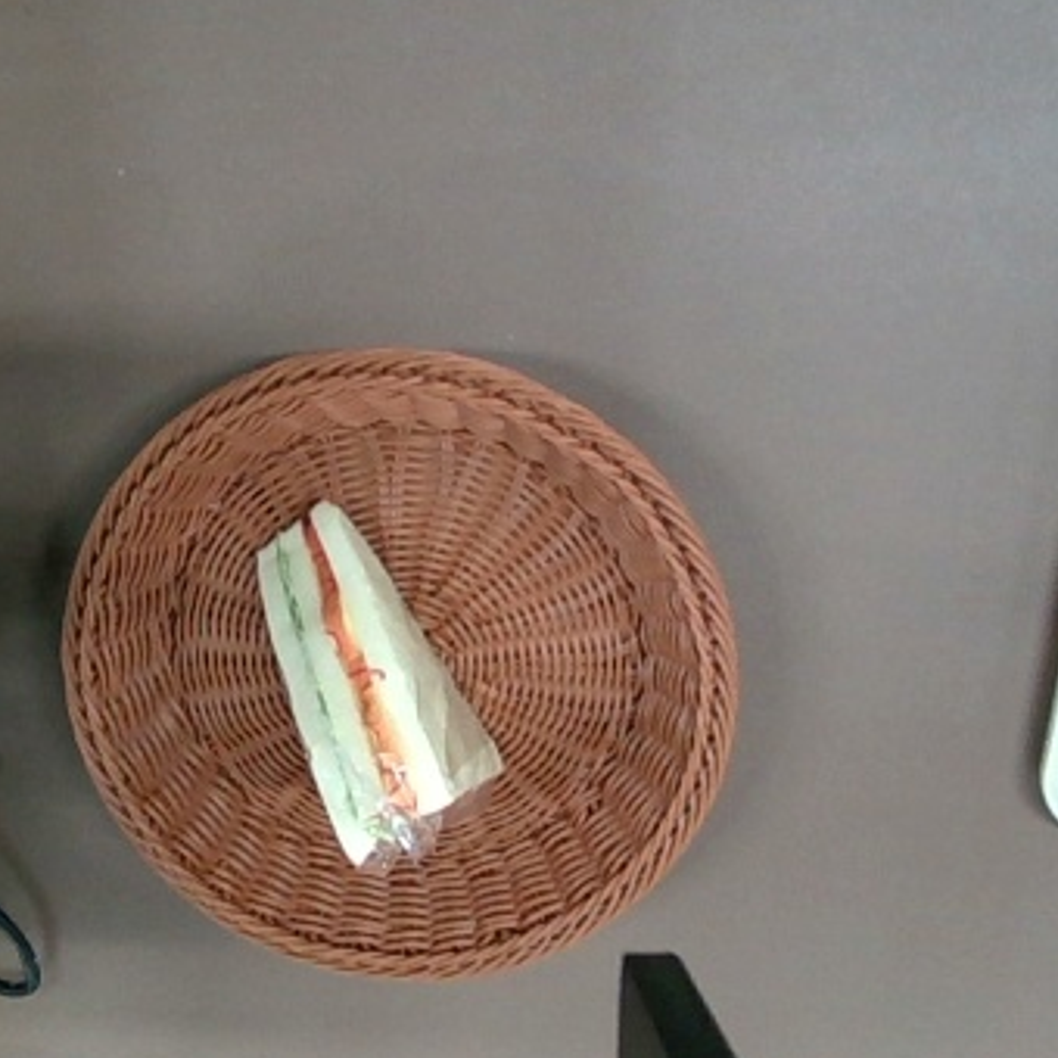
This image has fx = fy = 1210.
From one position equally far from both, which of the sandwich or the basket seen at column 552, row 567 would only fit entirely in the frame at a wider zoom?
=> The basket.
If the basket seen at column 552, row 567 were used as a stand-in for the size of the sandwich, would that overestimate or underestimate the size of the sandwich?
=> Overestimate.
